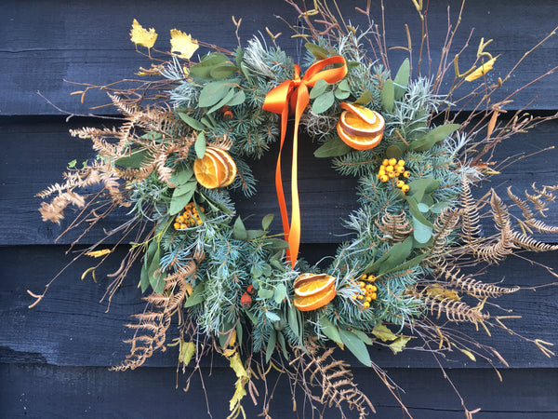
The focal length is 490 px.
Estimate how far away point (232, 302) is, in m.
0.708
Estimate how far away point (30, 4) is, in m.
0.831
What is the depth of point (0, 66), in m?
0.836
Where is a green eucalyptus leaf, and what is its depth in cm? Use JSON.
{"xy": [433, 137], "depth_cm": 68.7}
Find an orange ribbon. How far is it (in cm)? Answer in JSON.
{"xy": [298, 104], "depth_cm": 68.7}
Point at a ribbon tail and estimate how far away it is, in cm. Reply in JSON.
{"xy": [281, 182], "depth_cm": 72.4}
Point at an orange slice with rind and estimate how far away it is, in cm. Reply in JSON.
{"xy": [360, 127], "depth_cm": 67.5}
